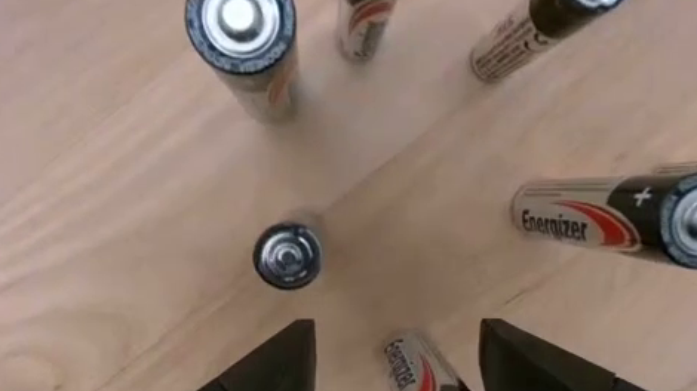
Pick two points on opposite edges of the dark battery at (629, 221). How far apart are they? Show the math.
Actual size ≈ 1.2 cm
Edges: (629, 176), (629, 254)
Size in the image = 254 - 176 = 78 px
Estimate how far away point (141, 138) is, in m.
0.106
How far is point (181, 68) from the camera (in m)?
0.104
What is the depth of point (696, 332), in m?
0.122
